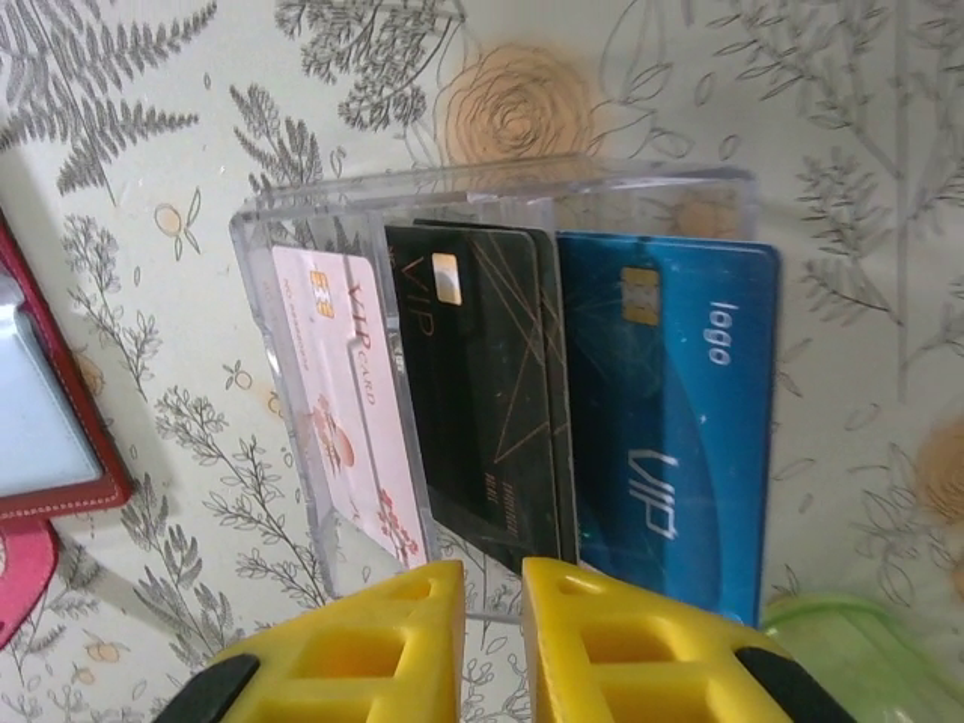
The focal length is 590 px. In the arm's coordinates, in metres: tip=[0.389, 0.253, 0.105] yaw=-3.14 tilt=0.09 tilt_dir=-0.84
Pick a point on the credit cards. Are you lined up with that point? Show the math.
Credit cards: pixel (671, 408)
Spot straight below the gripper: (502, 453)
Error right in the image ≈ 0.034 m
Error up in the image ≈ 0.016 m
Image right, in the arm's axes = (cos(yaw), sin(yaw)) = (cos(-3.14), sin(-3.14)) = (-1.000, -0.002)
Image up, in the arm's axes = (-sin(yaw), cos(yaw)) = (0.002, -1.000)
Move = error right × image right + error up × image up = 0.034 × (-1.000, -0.002) + 0.016 × (0.002, -1.000) = (-0.034, -0.016) m
Target = tip + move = (0.389, 0.253) + (-0.034, -0.016) = (0.355, 0.237) m
Length of the move = √((-0.034)² + (-0.016)²) = 0.038 m
Lined up (within 0.02 m)? 0.038 ≥ 0.02, so no
